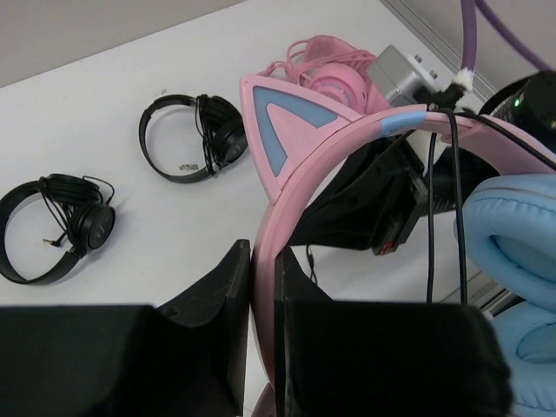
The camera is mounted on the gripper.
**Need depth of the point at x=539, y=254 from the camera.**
~16.8 centimetres.

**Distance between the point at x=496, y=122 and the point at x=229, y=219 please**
~41.4 centimetres.

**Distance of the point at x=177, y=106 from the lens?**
~60.2 centimetres.

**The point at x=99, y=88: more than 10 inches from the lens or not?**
Yes.

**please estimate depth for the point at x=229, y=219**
~52.7 centimetres.

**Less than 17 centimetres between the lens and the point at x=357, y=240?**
No.

